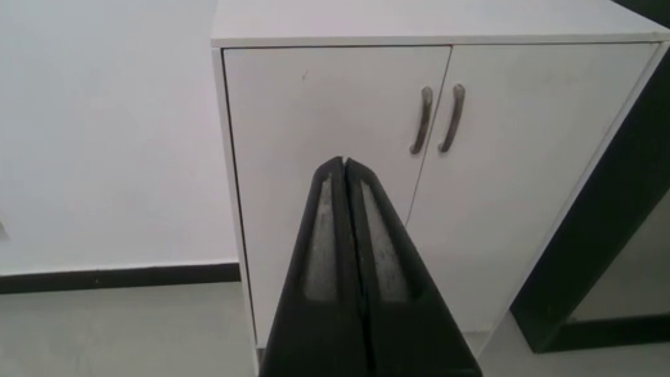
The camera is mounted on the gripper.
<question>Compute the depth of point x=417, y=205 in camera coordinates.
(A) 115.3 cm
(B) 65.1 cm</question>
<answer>(B) 65.1 cm</answer>
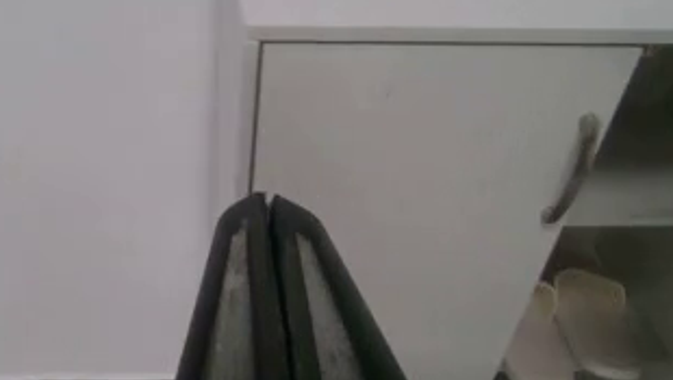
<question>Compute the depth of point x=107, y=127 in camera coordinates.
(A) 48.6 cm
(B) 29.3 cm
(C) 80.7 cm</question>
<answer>(C) 80.7 cm</answer>
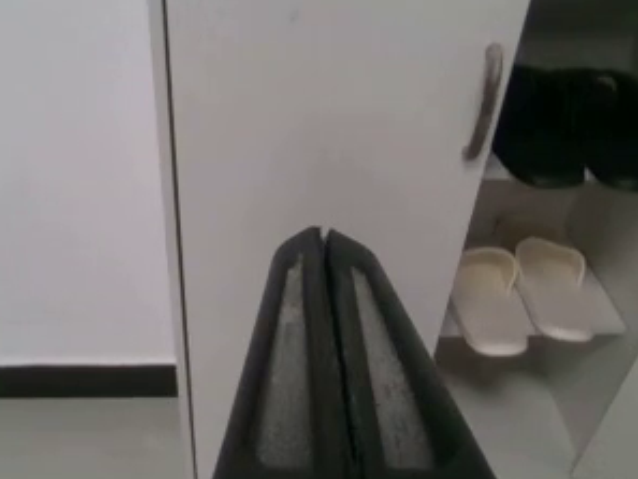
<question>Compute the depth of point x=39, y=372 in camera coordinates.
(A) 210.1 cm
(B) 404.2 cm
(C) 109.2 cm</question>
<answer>(C) 109.2 cm</answer>
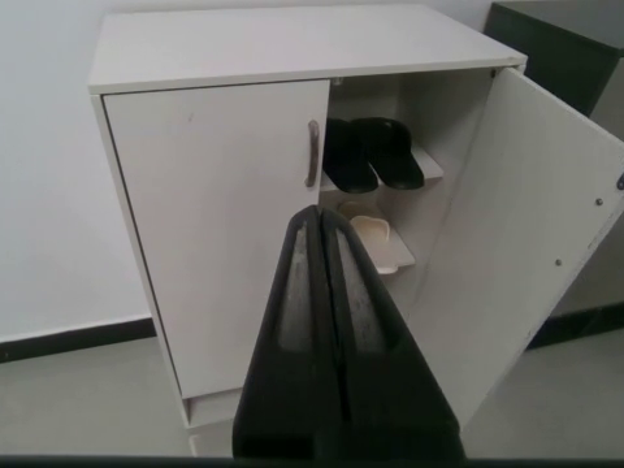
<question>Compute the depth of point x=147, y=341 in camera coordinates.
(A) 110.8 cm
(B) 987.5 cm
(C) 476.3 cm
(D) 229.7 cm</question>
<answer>(A) 110.8 cm</answer>
